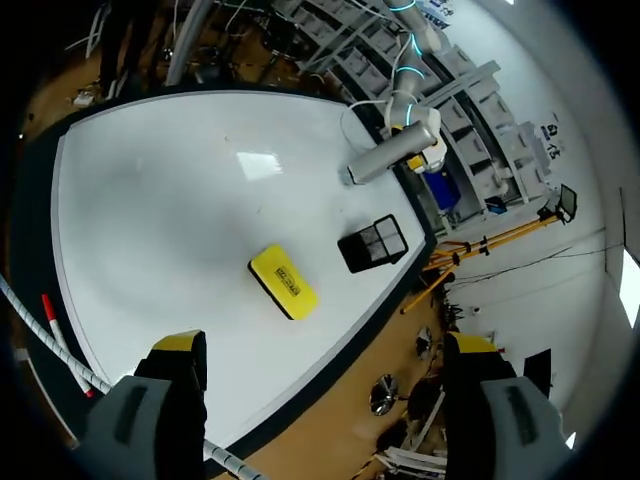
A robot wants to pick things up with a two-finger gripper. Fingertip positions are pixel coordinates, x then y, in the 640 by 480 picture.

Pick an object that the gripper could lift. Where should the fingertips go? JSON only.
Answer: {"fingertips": [[368, 221], [389, 265]]}

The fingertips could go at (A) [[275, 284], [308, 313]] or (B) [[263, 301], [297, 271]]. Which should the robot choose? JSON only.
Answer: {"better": "B", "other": "finger_hits_object"}

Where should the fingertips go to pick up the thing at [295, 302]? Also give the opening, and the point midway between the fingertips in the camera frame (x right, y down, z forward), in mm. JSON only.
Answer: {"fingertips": [[245, 284], [288, 252]], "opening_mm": 89, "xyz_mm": [-83, 33, 300]}

